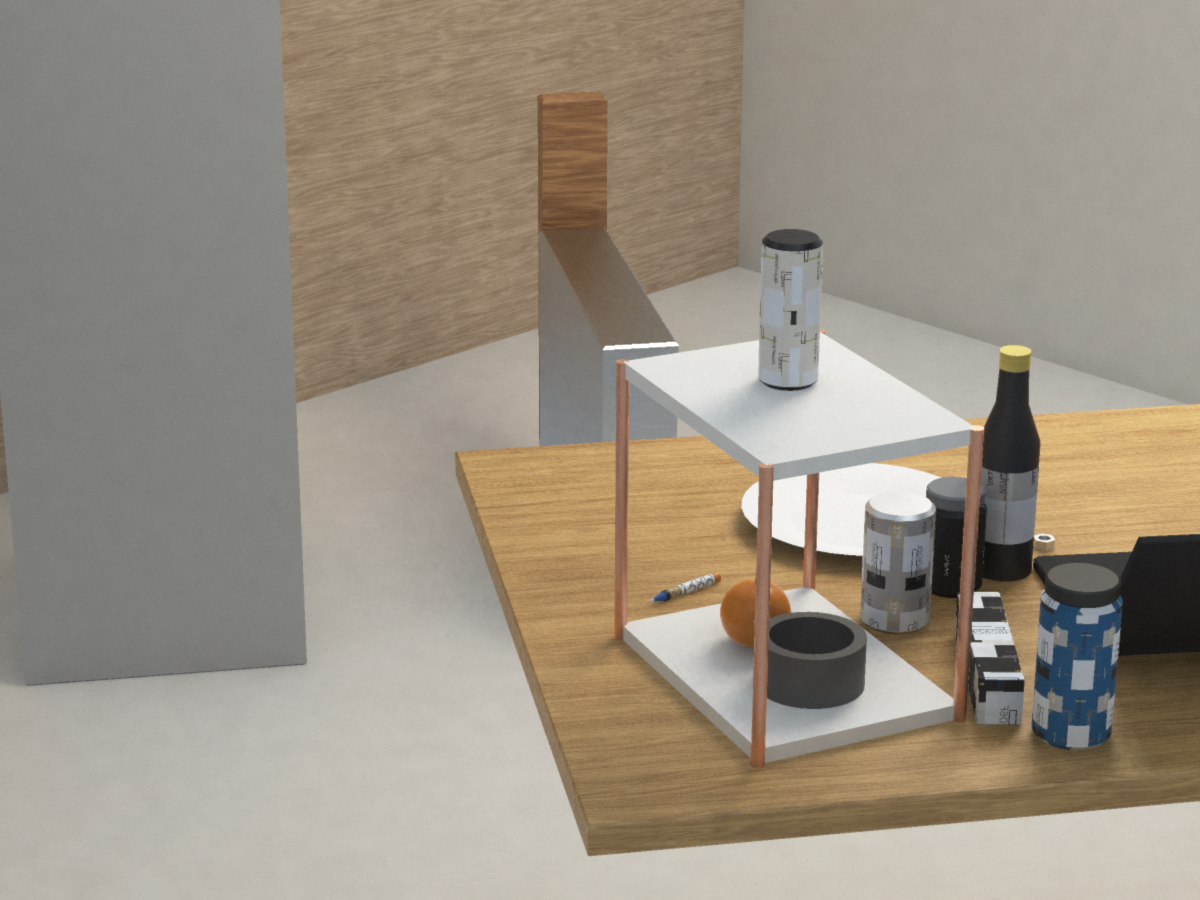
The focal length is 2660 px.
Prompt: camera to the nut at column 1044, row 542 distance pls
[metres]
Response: 2.69 metres.

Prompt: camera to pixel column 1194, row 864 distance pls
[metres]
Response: 3.62 metres.

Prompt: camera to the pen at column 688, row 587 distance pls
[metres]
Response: 2.59 metres.

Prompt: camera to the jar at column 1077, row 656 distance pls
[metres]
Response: 2.26 metres.

